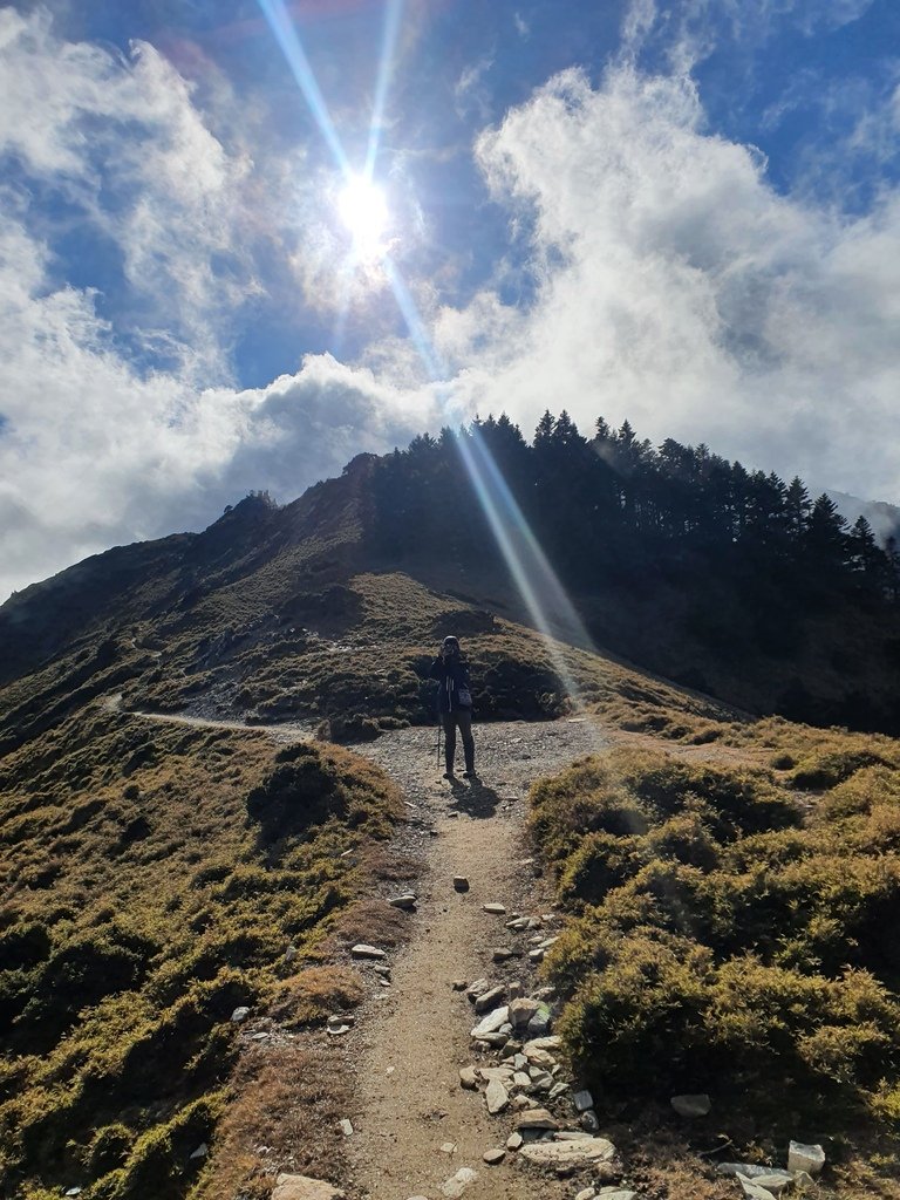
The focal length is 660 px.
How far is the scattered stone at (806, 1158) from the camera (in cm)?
473.4
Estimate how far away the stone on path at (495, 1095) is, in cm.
644.9
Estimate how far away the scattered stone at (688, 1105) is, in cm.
569.1
